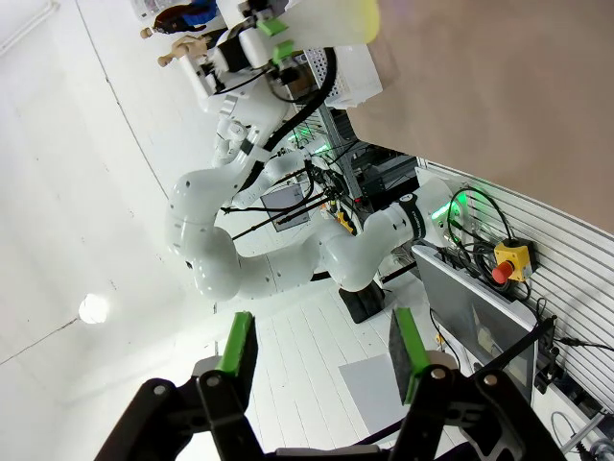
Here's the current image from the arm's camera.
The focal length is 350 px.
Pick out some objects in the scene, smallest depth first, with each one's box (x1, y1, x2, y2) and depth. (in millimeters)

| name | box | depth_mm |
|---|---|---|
| white plastic basket | [305, 44, 383, 109] | 660 |
| computer monitor | [413, 245, 538, 402] | 894 |

